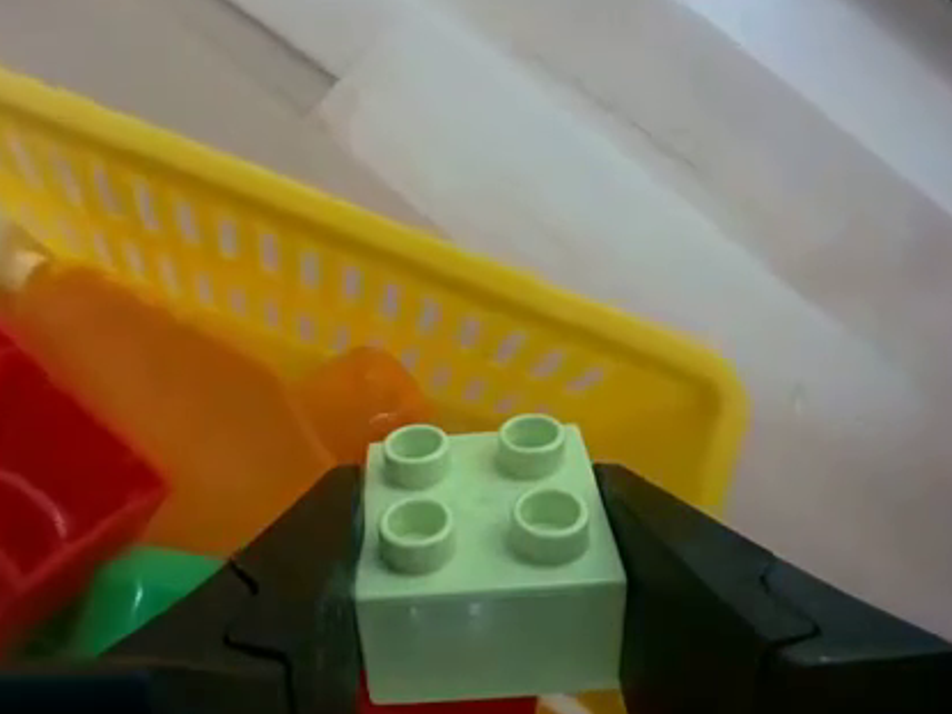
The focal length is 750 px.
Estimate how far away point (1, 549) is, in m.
0.093
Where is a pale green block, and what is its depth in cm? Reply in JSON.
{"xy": [492, 554], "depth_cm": 8.9}
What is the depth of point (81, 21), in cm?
16.8
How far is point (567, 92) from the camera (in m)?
0.180
